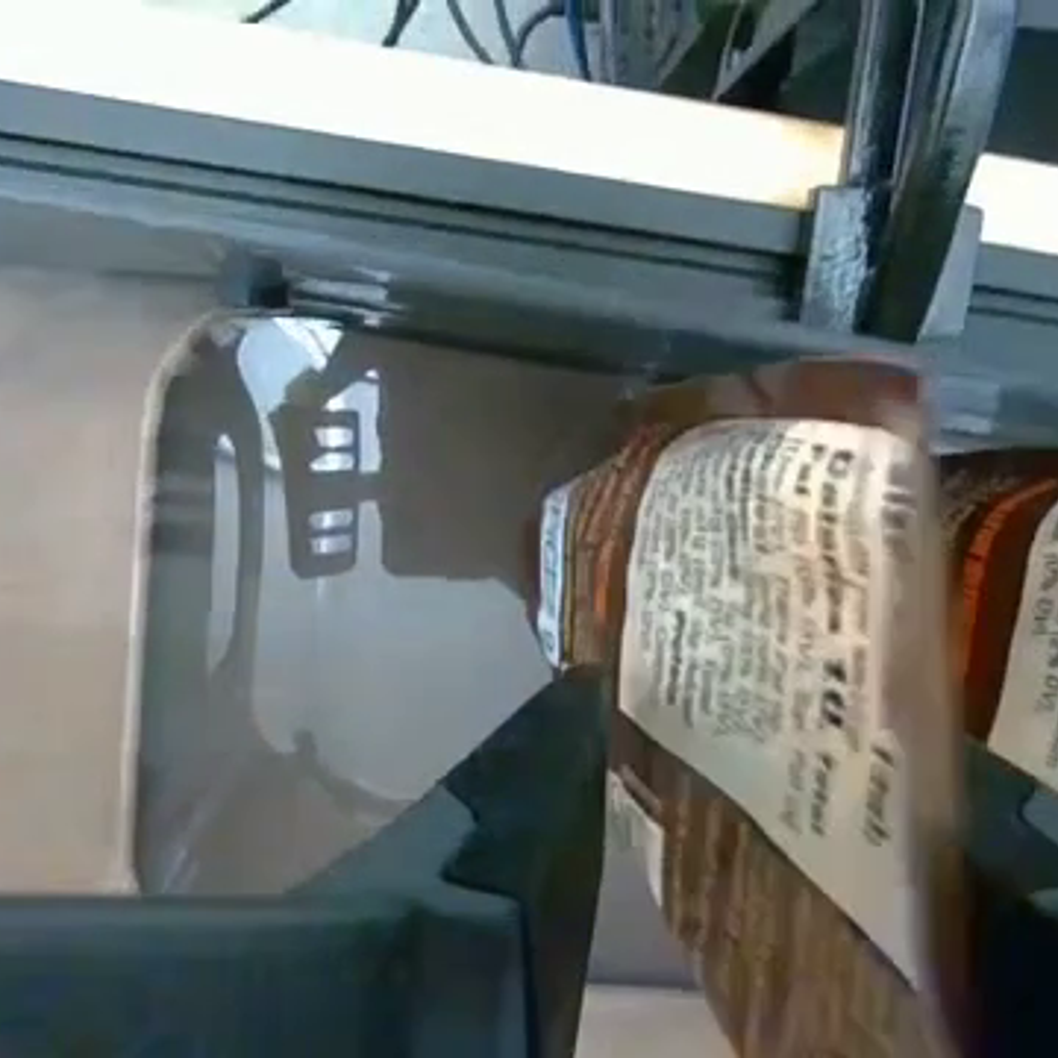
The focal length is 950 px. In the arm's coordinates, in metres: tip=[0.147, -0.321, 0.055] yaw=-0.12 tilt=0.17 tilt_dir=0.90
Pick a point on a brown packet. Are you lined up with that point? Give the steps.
Brown packet: pixel (739, 559)
Spot straight below the gripper: (705, 696)
Error right in the picture ≈ -0.001 m
Error up in the picture ≈ 0.021 m
Picture right, in the arm's axes = (cos(yaw), sin(yaw)) = (cos(-0.12), sin(-0.12)) = (0.993, -0.120)
Picture up, in the arm's axes = (-sin(yaw), cos(yaw)) = (0.120, 0.993)
Move = error right * picture right + error up * picture up = -0.001 * (0.993, -0.120) + 0.021 * (0.120, 0.993) = (0.002, 0.021) m
New position = tip + move = (0.147, -0.321) + (0.002, 0.021) = (0.149, -0.300) m
Length of the move = sqrt(0.002^2 + 0.021^2) = 0.021 m
Lined up (within 0.02 m)? 0.021 >= 0.02, so no
